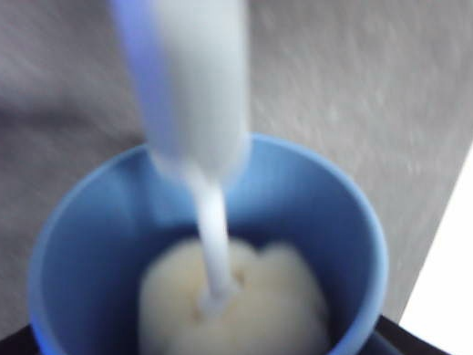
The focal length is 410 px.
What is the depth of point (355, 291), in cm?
9.6
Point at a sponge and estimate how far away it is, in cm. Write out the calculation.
Pixel: (231, 319)
Edge pixels: (138, 326), (326, 313)
Apparent size = sqrt((326 - 138)^2 + (326 - 313)^2) = 188 px
Actual size: about 5.3 cm
Distance = focal length * actual size / apparent size = 410 * 5.3 / 188 = 11.6 cm
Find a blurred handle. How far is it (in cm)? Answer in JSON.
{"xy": [185, 82], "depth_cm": 8.8}
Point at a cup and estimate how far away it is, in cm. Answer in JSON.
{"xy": [99, 275], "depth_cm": 11.1}
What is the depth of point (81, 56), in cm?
15.6
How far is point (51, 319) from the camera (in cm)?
8.2
